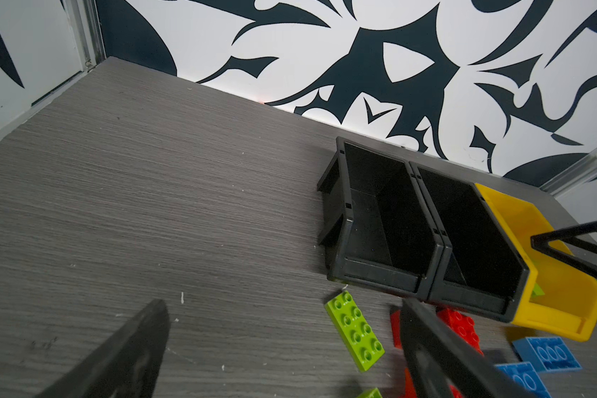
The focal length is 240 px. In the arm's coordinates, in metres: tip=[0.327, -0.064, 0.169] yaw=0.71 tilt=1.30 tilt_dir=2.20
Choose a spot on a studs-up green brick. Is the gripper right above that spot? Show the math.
Studs-up green brick: pixel (366, 350)
Going straight down, the gripper lands at: (222, 389)
Error right in the picture ≈ 0.134 m
Error up in the picture ≈ 0.030 m
Picture right, in the arm's axes = (cos(yaw), sin(yaw)) = (cos(0.71), sin(0.71)) = (0.758, 0.652)
Picture up, in the arm's axes = (-sin(yaw), cos(yaw)) = (-0.652, 0.758)
Move = error right * picture right + error up * picture up = 0.134 * (0.758, 0.652) + 0.030 * (-0.652, 0.758) = (0.082, 0.110) m
Goal = tip + move = (0.327, -0.064) + (0.082, 0.110) = (0.409, 0.046) m
Distance to move = sqrt(0.082^2 + 0.110^2) = 0.137 m
Lined up (within 0.02 m)? 0.137 >= 0.02, so no
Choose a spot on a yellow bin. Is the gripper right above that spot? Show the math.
Yellow bin: pixel (563, 312)
Going straight down, the gripper lands at: (222, 389)
Error right in the picture ≈ 0.428 m
Error up in the picture ≈ 0.081 m
Picture right, in the arm's axes = (cos(yaw), sin(yaw)) = (cos(0.71), sin(0.71)) = (0.758, 0.652)
Picture up, in the arm's axes = (-sin(yaw), cos(yaw)) = (-0.652, 0.758)
Move = error right * picture right + error up * picture up = 0.428 * (0.758, 0.652) + 0.081 * (-0.652, 0.758) = (0.272, 0.340) m
Goal = tip + move = (0.327, -0.064) + (0.272, 0.340) = (0.599, 0.276) m
Distance to move = sqrt(0.272^2 + 0.340^2) = 0.435 m
Lined up (within 0.02 m)? 0.435 >= 0.02, so no
